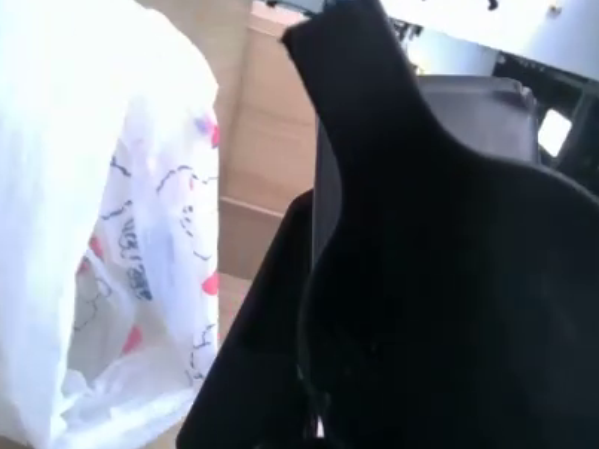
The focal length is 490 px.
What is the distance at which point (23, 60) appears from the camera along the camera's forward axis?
24.4cm

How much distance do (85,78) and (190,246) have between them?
0.179 metres

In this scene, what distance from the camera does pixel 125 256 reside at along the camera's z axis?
0.420 meters

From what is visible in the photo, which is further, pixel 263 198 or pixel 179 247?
pixel 263 198

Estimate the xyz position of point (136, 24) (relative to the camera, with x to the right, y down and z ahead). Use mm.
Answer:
(-77, -95, 242)

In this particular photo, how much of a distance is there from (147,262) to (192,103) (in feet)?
0.503

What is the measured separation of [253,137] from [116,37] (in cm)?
53.2

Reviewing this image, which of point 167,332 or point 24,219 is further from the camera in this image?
point 167,332

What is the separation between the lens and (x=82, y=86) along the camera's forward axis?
242 millimetres

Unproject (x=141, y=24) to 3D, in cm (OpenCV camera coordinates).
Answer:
(-7.5, -9.6, 24.4)

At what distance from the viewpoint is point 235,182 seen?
795mm

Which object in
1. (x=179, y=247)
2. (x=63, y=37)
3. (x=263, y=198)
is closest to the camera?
(x=63, y=37)

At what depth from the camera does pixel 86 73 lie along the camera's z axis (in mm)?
241

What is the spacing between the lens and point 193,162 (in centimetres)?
35.6

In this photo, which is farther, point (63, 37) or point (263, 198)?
point (263, 198)

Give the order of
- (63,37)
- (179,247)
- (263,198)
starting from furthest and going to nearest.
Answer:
(263,198) > (179,247) > (63,37)

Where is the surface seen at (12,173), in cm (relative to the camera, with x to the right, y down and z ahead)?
(-14.2, -2.6, 26.2)

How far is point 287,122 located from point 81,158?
52.1 cm

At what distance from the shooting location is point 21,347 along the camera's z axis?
0.975ft

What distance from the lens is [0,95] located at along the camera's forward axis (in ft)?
0.818

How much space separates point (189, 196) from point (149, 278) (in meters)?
0.097

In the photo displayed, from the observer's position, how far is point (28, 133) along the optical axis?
0.254m

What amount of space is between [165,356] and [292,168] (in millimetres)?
403
